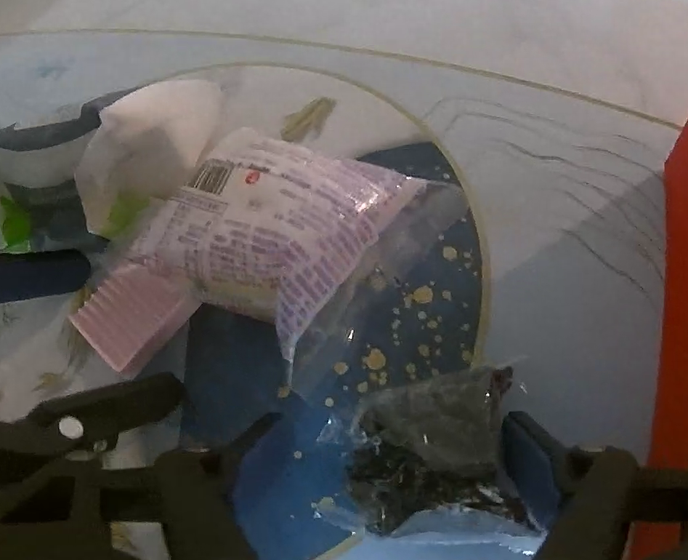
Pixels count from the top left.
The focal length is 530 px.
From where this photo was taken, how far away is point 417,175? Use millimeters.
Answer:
About 201 mm from the camera.
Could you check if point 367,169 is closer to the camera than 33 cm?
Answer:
Yep.
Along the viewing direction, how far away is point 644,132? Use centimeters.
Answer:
About 20.2 cm.
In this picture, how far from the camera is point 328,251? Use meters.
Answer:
That's 0.142 m.
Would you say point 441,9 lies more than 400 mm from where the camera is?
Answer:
Nope.
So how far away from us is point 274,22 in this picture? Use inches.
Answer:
Somewhere near 10.6 in.
